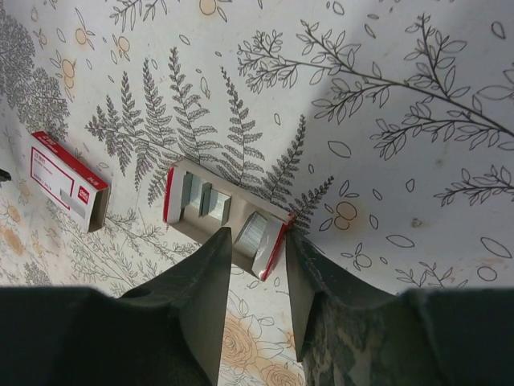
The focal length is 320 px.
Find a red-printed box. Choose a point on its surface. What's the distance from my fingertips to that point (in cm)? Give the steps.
Where the fingertips would meet: at (258, 236), depth ≈ 14.9 cm
Red-printed box: at (77, 190), depth ≈ 20.5 cm
Ahead = object depth − fingertip depth = 20.5 − 14.9 = 5.6 cm
Right of the fingertips ≈ -11.9 cm
Down from the fingertips ≈ -2.2 cm
Distance = √(ahead² + right² + down²) = √(5.6² + (-11.9)² + (-2.2)²) = 13.3 cm
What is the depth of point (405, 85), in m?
0.109
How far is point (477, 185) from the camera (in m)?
0.109
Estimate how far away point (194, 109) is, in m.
0.155
